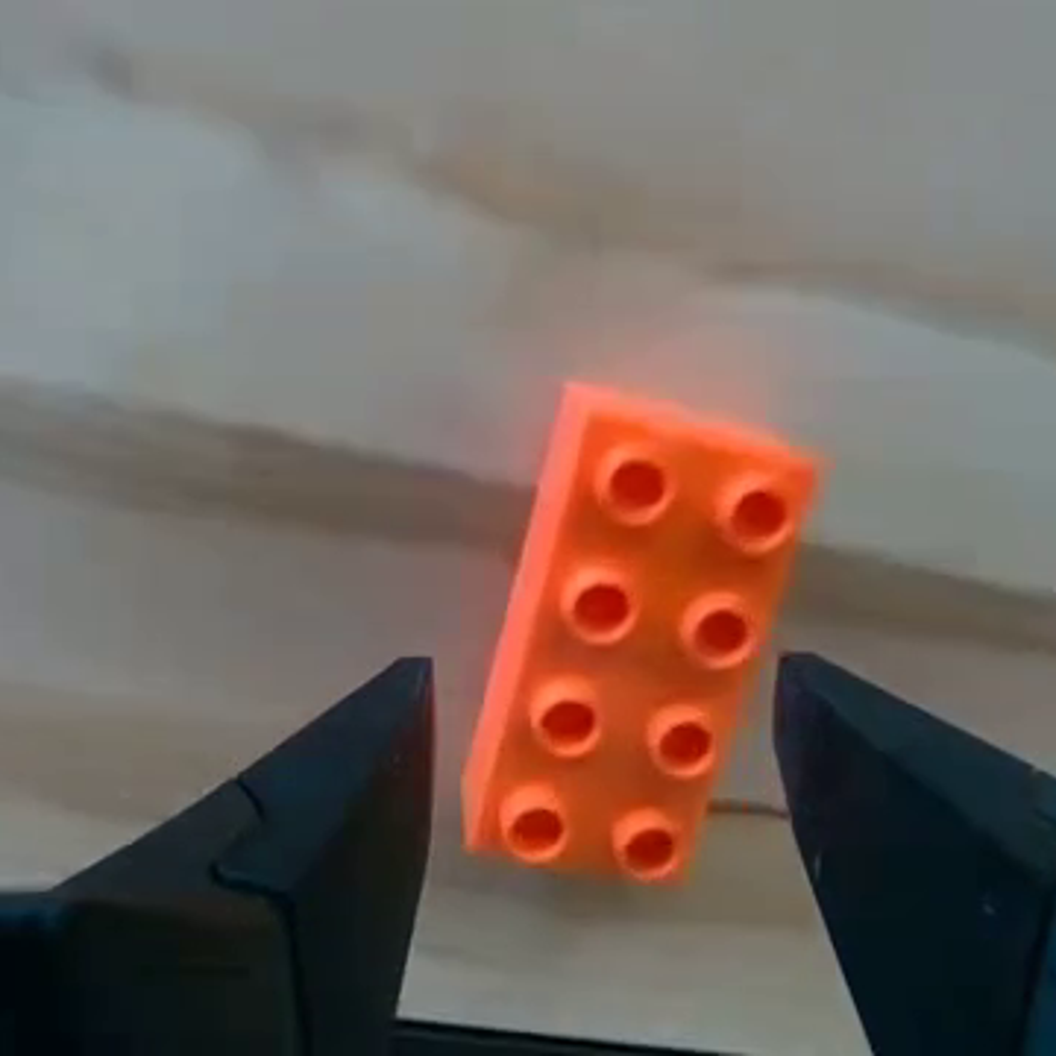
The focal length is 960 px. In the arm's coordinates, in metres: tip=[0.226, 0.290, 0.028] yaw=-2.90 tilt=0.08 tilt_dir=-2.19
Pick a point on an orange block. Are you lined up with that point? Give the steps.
Orange block: pixel (640, 620)
Where the gripper would land: (599, 637)
Error right in the picture ≈ 0.006 m
Error up in the picture ≈ 0.002 m
Picture right, in the arm's axes = (cos(yaw), sin(yaw)) = (cos(-2.90), sin(-2.90)) = (-0.971, -0.239)
Picture up, in the arm's axes = (-sin(yaw), cos(yaw)) = (0.239, -0.971)
Move = error right × picture right + error up × picture up = 0.006 × (-0.971, -0.239) + 0.002 × (0.239, -0.971) = (-0.005, -0.003) m
New position = tip + move = (0.226, 0.290) + (-0.005, -0.003) = (0.221, 0.287) m
Distance to move = √((-0.005)² + (-0.003)²) = 0.006 m
Lined up (within 0.02 m)? 0.006 < 0.02, so yes
